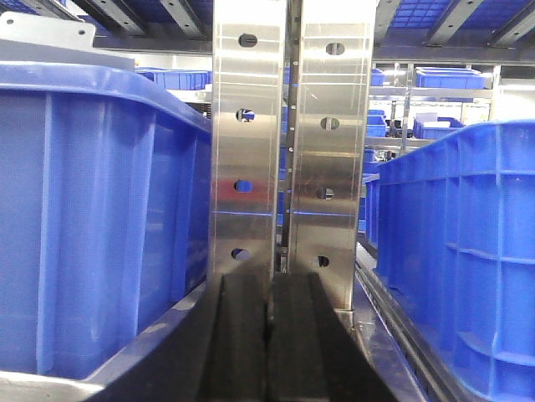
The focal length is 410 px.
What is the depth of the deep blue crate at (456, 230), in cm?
27.6
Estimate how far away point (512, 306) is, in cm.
23.6
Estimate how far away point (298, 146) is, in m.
0.28
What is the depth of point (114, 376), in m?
0.23
